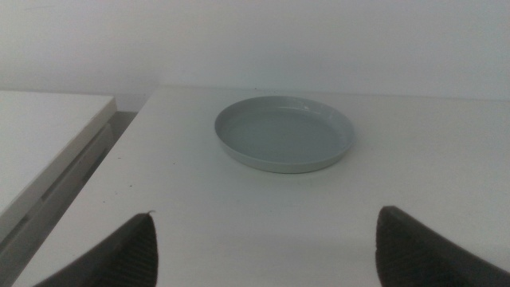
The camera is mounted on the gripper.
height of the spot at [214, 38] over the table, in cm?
Approx. 8.1 cm
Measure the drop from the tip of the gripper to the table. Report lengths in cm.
Approx. 15.7 cm
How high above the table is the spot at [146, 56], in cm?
Approx. 4.7 cm
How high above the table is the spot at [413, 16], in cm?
Approx. 12.6 cm
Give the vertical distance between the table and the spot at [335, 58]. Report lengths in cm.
Approx. 5.7 cm
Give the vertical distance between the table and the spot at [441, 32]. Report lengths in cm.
Approx. 10.5 cm
